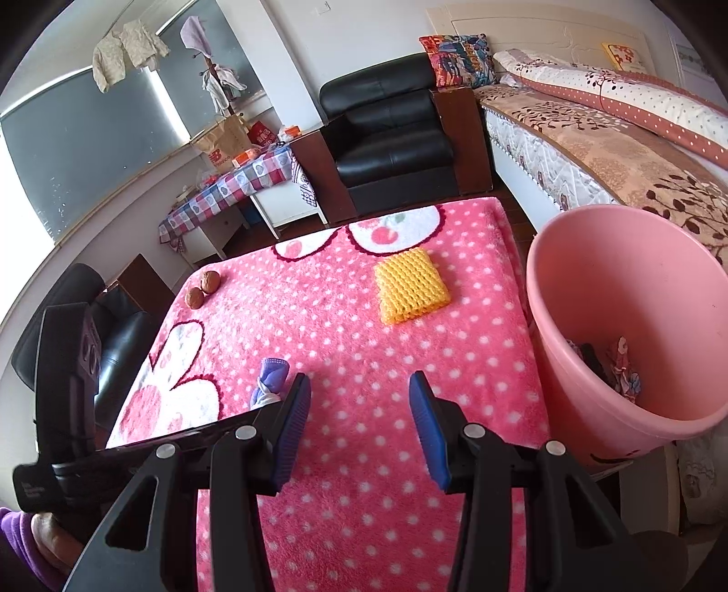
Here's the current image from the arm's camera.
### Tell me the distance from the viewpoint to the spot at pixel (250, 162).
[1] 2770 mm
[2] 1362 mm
2

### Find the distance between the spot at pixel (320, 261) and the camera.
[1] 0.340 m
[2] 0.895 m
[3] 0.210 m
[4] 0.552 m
1

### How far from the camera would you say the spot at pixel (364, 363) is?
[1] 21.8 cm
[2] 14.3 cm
1

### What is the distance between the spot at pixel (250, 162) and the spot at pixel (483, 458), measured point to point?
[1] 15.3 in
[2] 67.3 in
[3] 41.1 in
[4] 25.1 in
2

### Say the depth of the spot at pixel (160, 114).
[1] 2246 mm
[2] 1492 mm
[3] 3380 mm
2

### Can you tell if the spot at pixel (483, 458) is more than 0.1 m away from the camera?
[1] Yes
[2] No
2

